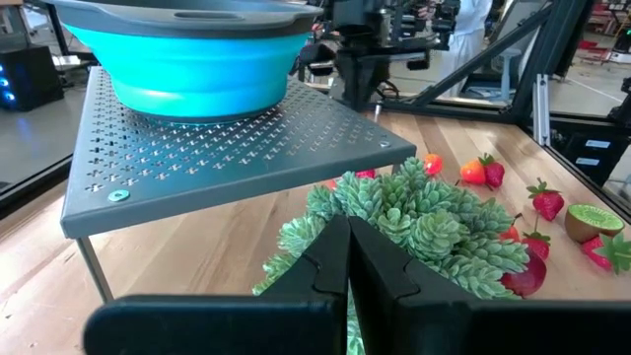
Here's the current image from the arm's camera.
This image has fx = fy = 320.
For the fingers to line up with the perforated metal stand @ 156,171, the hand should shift 11 cm to the left.
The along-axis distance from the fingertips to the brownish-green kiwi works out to 24 cm.
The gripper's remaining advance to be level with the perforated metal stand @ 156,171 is 9 cm.
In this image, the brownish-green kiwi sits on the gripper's right.
